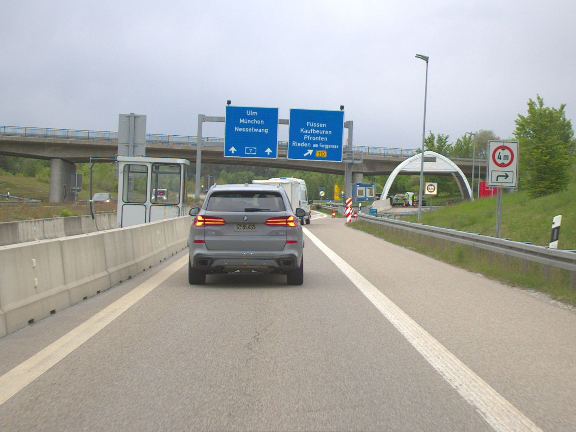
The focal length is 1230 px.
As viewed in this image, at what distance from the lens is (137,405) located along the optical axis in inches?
356

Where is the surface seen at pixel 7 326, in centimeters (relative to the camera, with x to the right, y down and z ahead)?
(-293, 115, 1292)

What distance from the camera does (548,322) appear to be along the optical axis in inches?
607

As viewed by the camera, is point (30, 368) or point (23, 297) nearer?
point (30, 368)

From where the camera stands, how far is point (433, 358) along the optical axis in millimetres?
11805

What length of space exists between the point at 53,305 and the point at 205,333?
2440mm

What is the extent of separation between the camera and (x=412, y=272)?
25.4 m

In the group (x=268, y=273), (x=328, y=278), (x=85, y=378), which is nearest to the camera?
(x=85, y=378)

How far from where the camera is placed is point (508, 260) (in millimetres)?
25207

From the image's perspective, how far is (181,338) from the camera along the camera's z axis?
13.4 metres

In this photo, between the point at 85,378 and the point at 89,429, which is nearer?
the point at 89,429

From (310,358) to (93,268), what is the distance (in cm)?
720

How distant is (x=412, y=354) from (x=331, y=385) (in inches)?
88.5

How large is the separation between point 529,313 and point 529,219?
1319 inches

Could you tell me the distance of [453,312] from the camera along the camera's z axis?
16544 millimetres

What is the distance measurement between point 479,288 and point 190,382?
11.5 meters

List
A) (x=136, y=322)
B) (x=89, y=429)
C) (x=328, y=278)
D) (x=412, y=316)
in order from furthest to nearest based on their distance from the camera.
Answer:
(x=328, y=278) > (x=412, y=316) > (x=136, y=322) > (x=89, y=429)

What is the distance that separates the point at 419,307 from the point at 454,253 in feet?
48.1

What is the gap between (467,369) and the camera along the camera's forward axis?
11096 millimetres

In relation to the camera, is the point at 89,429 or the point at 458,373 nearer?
the point at 89,429

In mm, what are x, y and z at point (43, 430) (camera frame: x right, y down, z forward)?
(-1606, 1395, 8107)

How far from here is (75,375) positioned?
10.4 m

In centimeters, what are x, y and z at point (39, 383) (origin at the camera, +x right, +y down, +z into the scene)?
(-202, 135, 1001)
